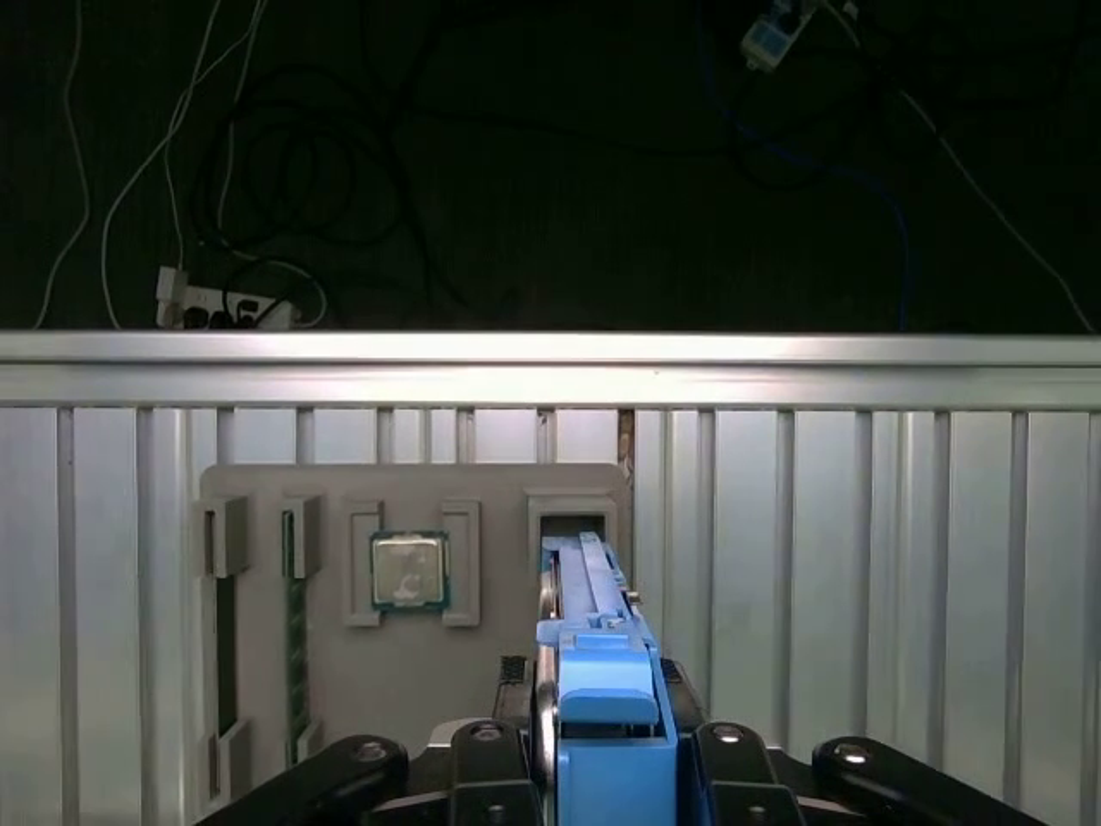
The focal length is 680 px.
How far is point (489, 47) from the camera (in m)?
1.15
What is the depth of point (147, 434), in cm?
33.7
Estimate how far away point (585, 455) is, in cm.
33.9
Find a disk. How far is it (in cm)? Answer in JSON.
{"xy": [602, 687], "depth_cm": 12.2}
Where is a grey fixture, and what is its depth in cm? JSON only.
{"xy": [344, 510], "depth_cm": 32.3}
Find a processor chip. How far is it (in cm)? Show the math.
Location: (408, 570)
Endpoints: (408, 531), (410, 609)
Size in the image = √((410 − 408)² + (609 − 531)²) = 78 px
Actual size ≈ 3.6 cm
Depth = focal length × actual size ÷ size in the image = 680 × 3.6 ÷ 78 = 31.4 cm
